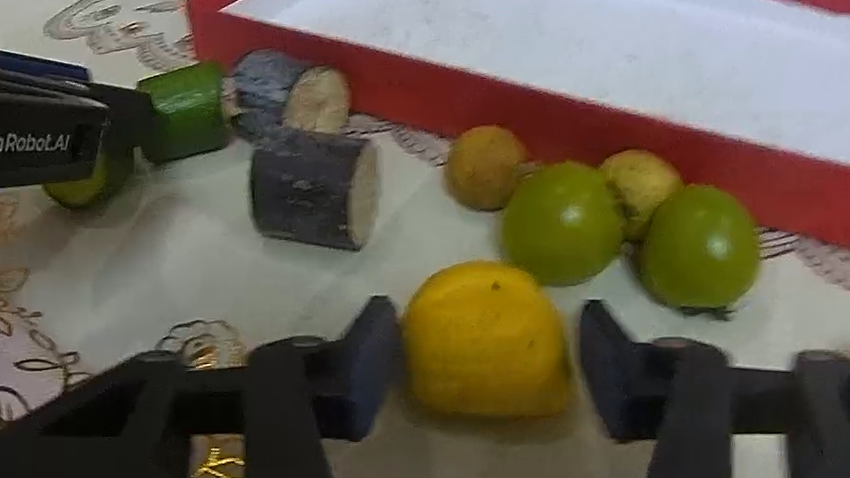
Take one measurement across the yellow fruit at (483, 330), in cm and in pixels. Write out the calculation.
True span ≈ 3.5 cm
Opposite edges: (476, 260), (494, 421)
Span in the image = √((494 − 476)² + (421 − 260)²) = 162 px
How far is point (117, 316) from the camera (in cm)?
17.0
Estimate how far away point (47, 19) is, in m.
0.349
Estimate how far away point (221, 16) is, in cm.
26.7
